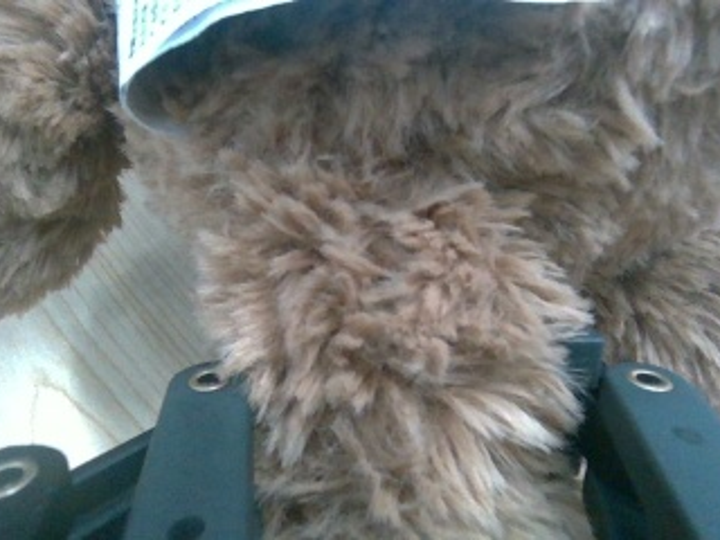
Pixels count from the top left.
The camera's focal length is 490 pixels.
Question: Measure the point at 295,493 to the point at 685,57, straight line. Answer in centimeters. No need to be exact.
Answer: 8 cm

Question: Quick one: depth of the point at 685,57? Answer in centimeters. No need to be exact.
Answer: 7 cm

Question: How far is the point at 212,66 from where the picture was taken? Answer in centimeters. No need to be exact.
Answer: 8 cm

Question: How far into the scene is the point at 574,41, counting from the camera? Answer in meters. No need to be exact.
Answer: 0.07 m

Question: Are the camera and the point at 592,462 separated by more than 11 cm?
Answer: no

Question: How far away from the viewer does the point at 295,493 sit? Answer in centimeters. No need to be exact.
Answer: 7 cm

